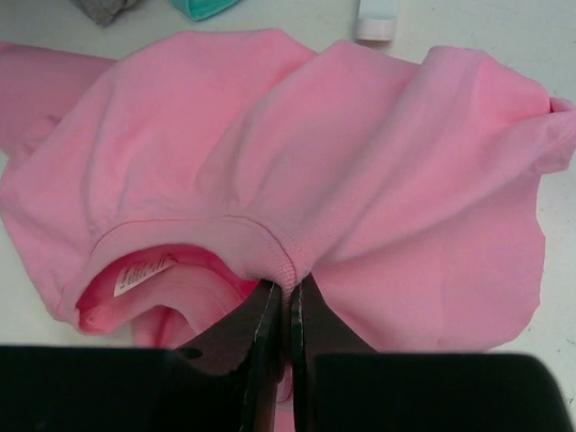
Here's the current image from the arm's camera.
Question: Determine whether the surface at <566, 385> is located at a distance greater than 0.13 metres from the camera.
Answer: yep

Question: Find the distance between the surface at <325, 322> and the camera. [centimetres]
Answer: The depth is 9.3 centimetres.

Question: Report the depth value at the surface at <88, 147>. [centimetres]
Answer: I'd estimate 23.3 centimetres.

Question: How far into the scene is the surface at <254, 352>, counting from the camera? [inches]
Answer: The depth is 3.0 inches.

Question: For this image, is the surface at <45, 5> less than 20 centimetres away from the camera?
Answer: nope

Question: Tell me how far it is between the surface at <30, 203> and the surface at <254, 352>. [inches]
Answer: Roughly 8.7 inches.

